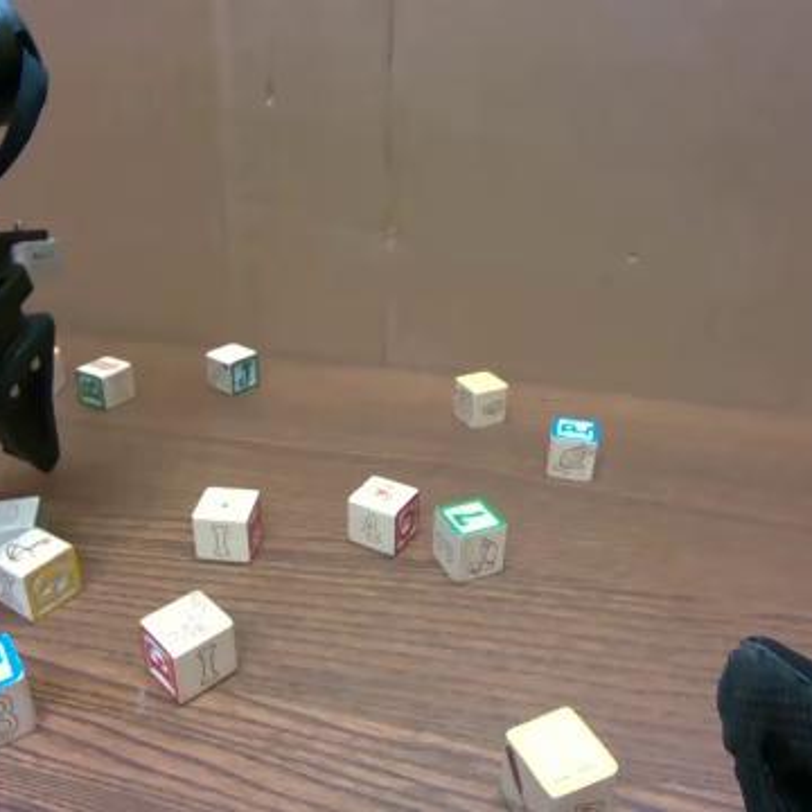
Question: Please work out how wide the white cube at (190, 650) is. [cm] Digits only.
Answer: 4.1

Question: Find the depth of the white cube at (190, 650). [cm] Digits only.
Answer: 30.7

